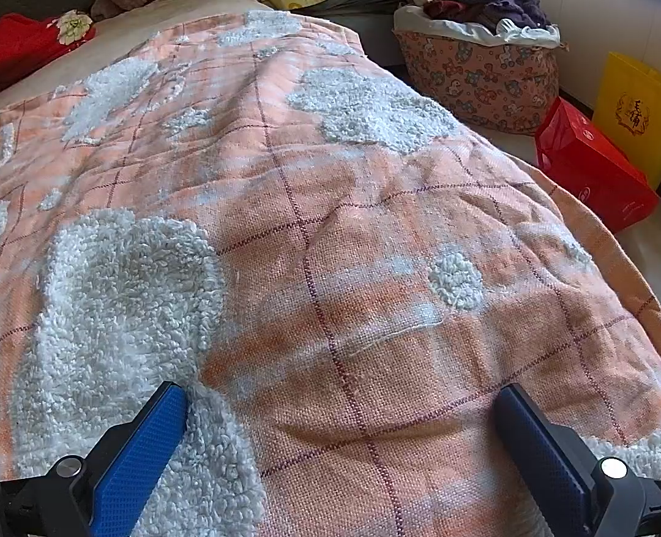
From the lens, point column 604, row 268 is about 126 millimetres away.
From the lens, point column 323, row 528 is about 72 millimetres away.
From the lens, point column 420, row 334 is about 101 millimetres away.
